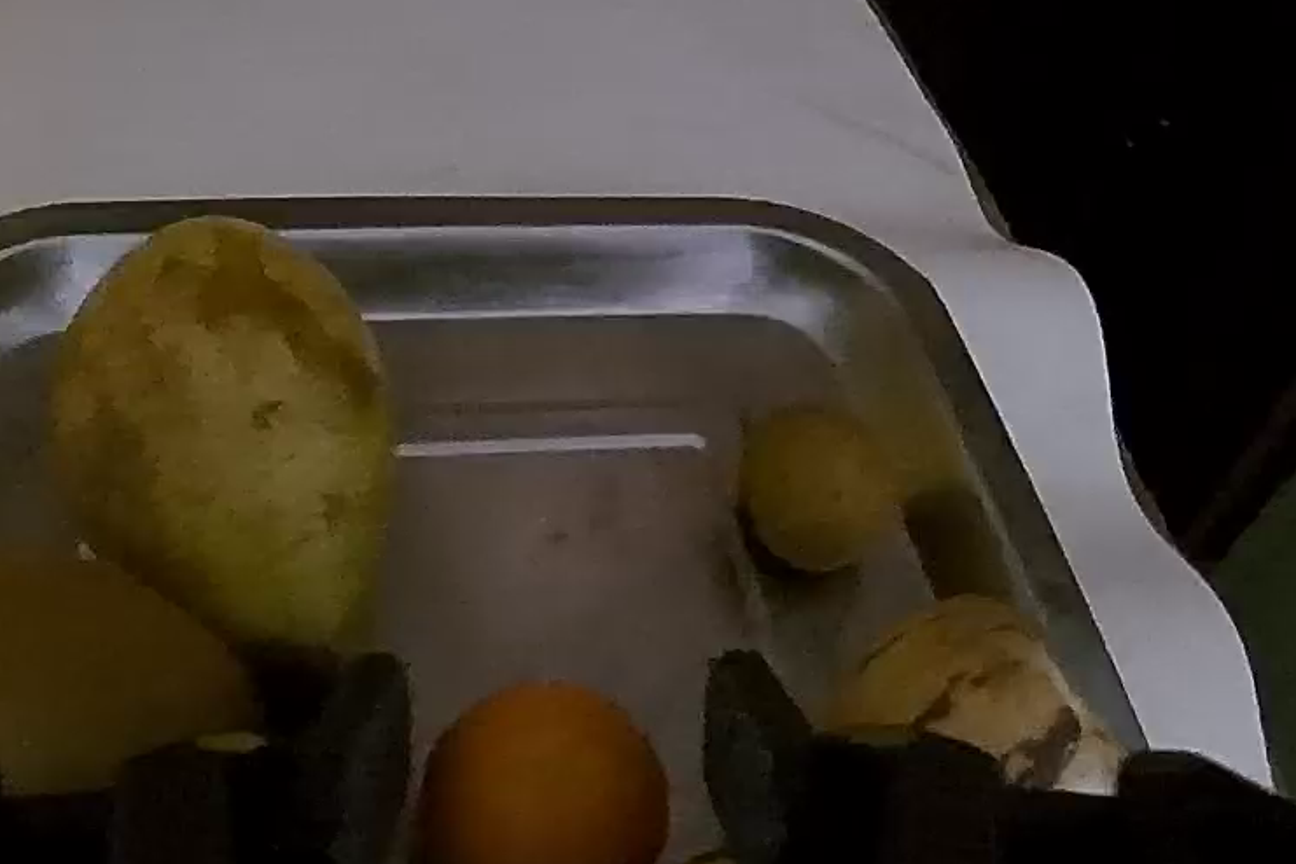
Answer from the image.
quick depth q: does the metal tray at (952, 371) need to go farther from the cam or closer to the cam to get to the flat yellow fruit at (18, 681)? closer
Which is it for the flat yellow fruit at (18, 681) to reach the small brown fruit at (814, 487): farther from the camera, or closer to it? farther
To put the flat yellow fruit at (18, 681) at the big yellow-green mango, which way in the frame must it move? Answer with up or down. up
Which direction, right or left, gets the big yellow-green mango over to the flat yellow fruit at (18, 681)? left
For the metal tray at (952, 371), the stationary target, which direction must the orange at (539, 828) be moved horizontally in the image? right
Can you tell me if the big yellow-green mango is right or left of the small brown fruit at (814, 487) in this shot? left
